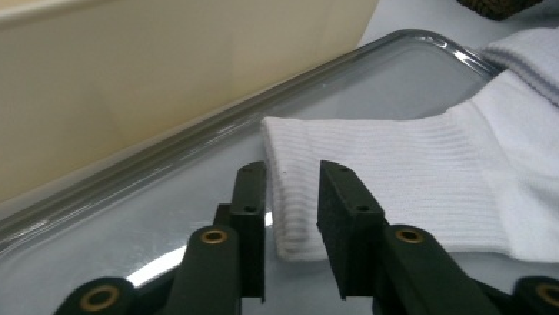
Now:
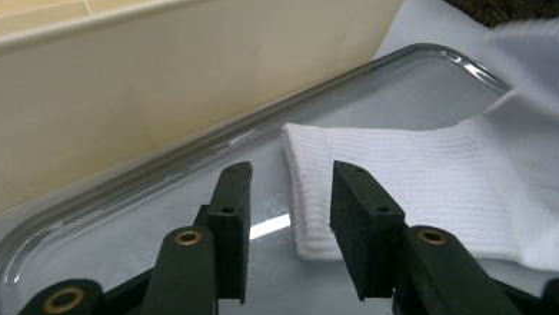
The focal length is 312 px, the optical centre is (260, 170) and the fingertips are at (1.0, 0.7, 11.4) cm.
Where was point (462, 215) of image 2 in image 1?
[450, 208]
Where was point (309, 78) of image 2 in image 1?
[289, 68]
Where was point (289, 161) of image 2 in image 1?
[269, 156]
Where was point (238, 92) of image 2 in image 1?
[212, 85]
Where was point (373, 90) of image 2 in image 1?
[358, 80]
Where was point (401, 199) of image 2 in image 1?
[386, 194]
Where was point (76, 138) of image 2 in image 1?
[35, 140]
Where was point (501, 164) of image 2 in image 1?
[490, 153]
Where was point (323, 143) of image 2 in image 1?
[305, 137]
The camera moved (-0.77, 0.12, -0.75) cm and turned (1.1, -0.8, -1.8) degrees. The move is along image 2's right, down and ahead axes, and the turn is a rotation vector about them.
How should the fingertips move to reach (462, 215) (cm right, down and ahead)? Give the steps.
Same point in image 1: (450, 208)
Lens distortion: small
With the camera's turn undone = (450, 208) rotated by (-1.1, 0.8, 1.8) degrees = (455, 221)
Parallax in x = 455 − 462 = -7 px, too small to triangulate
Depth ≈ 13.5 cm
Right of the camera = (x − centre x) × depth / focal length = (462 − 260) × 13.5 / 312 = 8.7 cm
Down from the camera = (y − centre y) × depth / focal length = (215 − 170) × 13.5 / 312 = 1.9 cm
Offset = (right, down, depth) − fingertips = (8.7, 1.9, 13.5) − (1.0, 0.7, 11.4) = (7.7, 1.2, 2.1) cm
Between the fingers? no
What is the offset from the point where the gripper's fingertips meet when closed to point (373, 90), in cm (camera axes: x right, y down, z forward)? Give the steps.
Same point in image 1: (358, 80)
Lens distortion: small
With the camera's turn undone = (358, 80) rotated by (-1.1, 0.8, 1.8) degrees = (365, 89)
Parallax in x = 365 − 373 = -8 px, too small to triangulate
Depth ≈ 19.7 cm
Right of the camera = (x − centre x) × depth / focal length = (373 − 260) × 19.7 / 312 = 7.1 cm
Down from the camera = (y − centre y) × depth / focal length = (90 − 170) × 19.7 / 312 = -5.1 cm
Offset = (right, down, depth) − fingertips = (7.1, -5.1, 19.7) − (1.0, 0.7, 11.4) = (6.1, -5.8, 8.3) cm
Between the fingers? no
